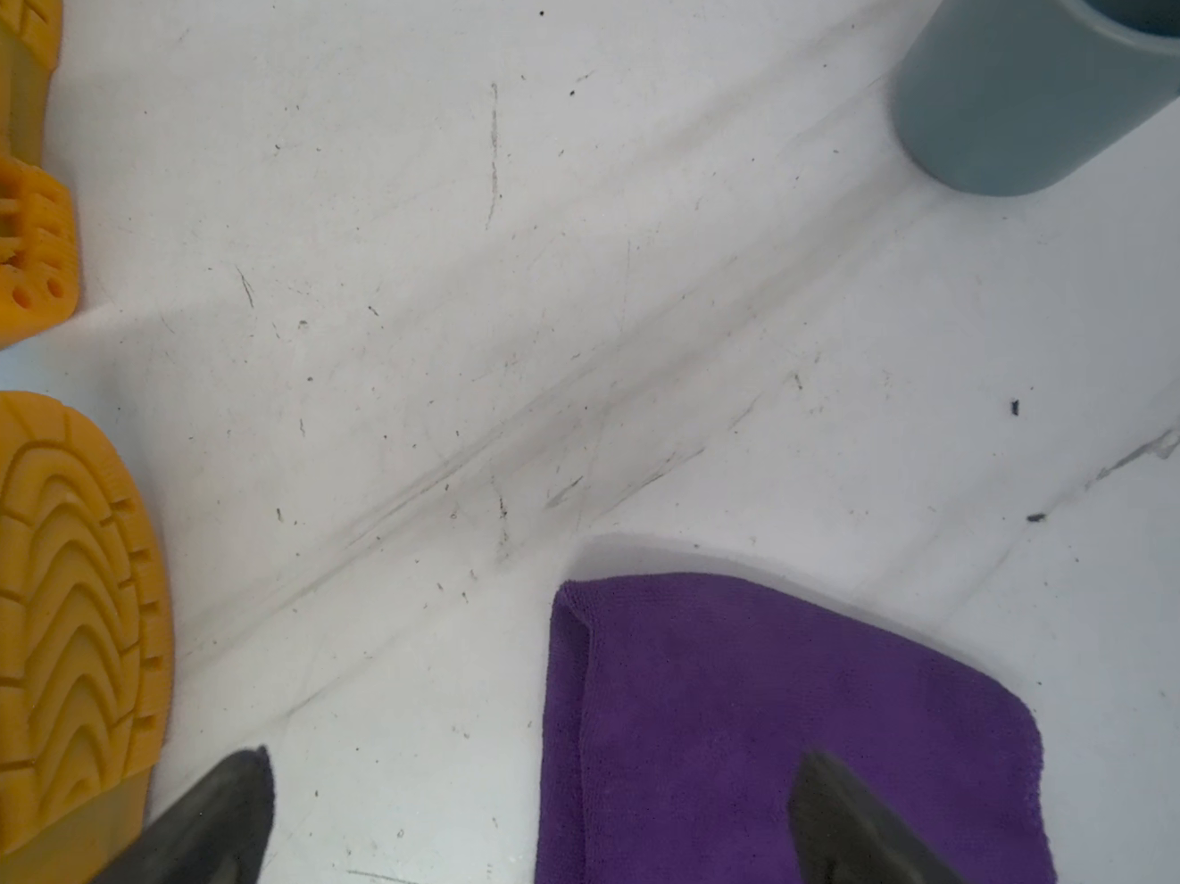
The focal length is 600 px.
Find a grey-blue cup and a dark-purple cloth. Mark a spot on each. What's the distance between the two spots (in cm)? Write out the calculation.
Grey-blue cup: at (1005, 70), depth ≈ 19.0 cm
Dark-purple cloth: at (708, 676), depth ≈ 20.0 cm
Offset across the image ≈ 20.5 cm
Depth offset = 20.0 - 19.0 = 1.0 cm
Straight-line distance = √(offset across the image² + depth offset²) = √(20.5² + 1.0²) = 20.5 cm
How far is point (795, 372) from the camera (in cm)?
22.5
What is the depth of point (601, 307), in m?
0.233
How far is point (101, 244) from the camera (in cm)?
24.6
